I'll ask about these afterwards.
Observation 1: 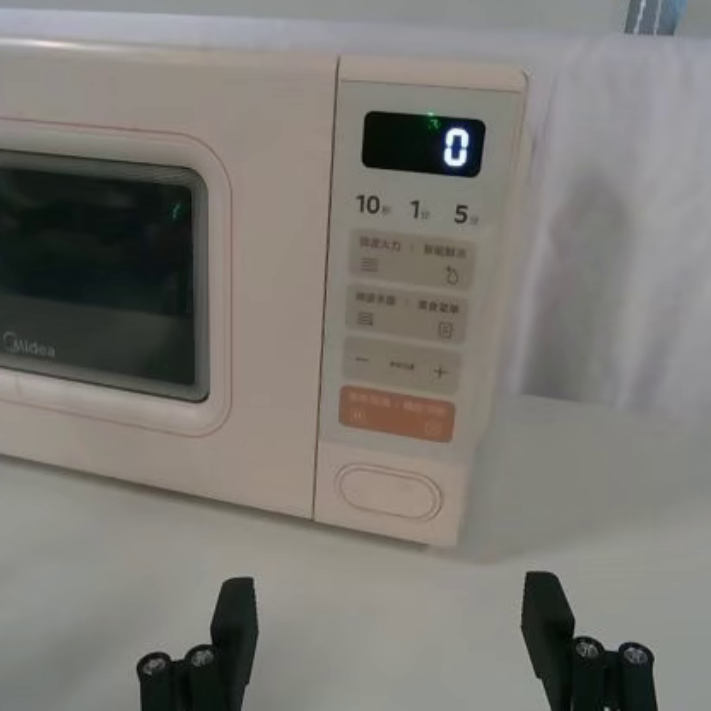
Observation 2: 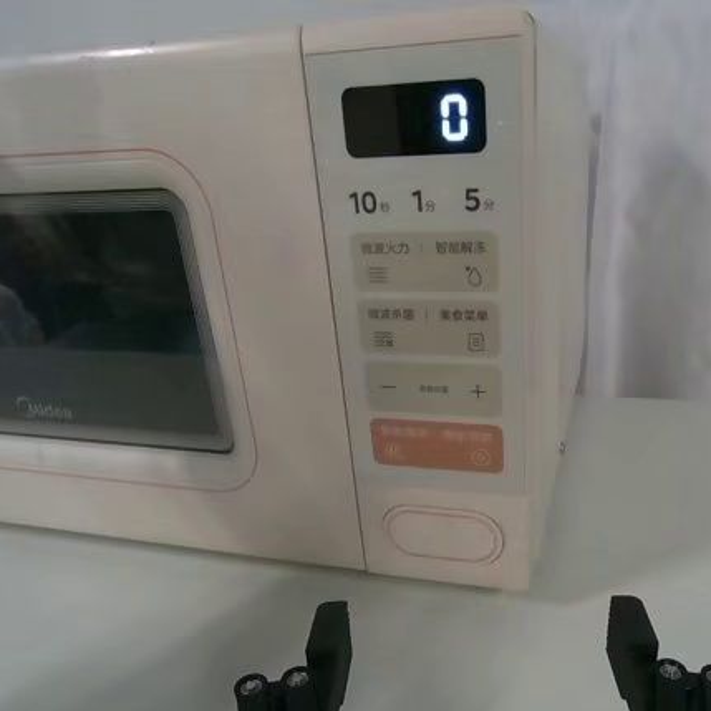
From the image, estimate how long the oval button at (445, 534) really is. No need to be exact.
Around 0.06 meters

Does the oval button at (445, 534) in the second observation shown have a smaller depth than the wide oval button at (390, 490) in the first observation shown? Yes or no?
Yes

